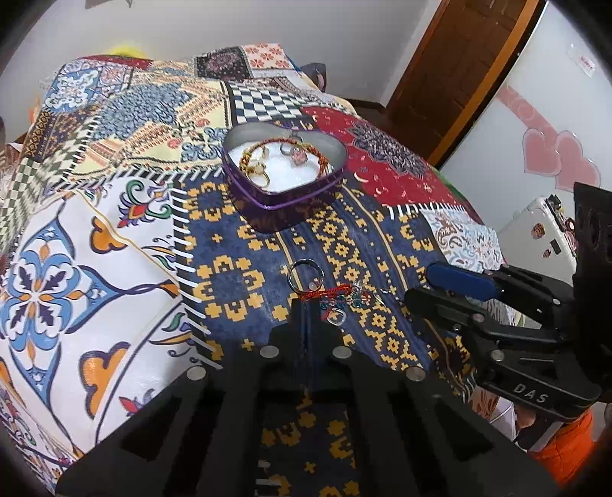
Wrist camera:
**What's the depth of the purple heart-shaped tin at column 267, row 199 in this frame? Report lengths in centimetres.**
13.6 centimetres

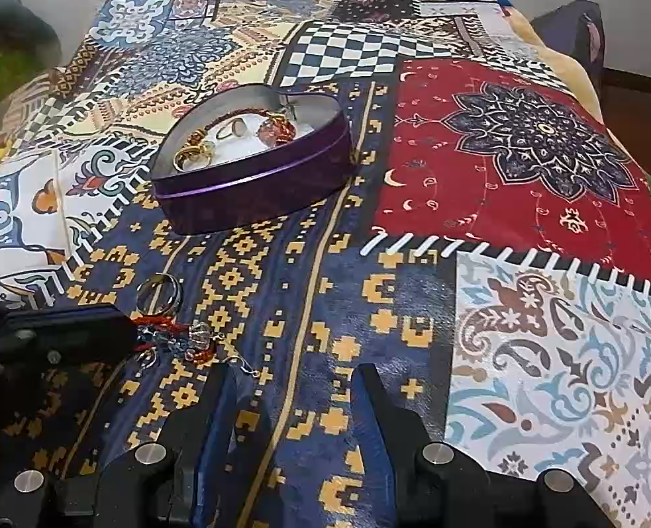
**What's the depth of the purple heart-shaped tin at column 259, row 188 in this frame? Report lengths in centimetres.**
18.0 centimetres

